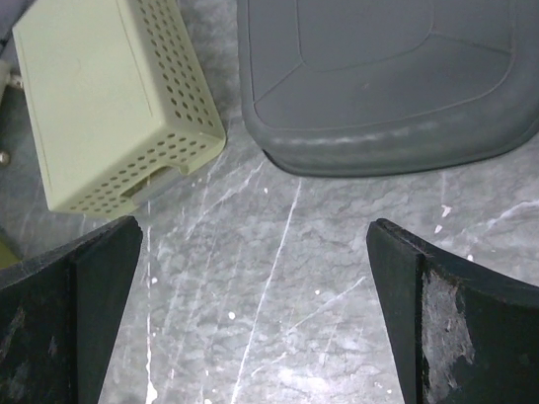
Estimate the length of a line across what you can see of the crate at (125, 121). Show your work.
Physical size: about 20.9 cm
Edges: (29, 107), (192, 47)
Size in pixels = sqrt((192 - 29)^2 + (107 - 47)^2) = 174 px
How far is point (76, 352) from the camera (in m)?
0.098
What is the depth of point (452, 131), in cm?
26.5
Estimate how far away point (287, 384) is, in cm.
35.5
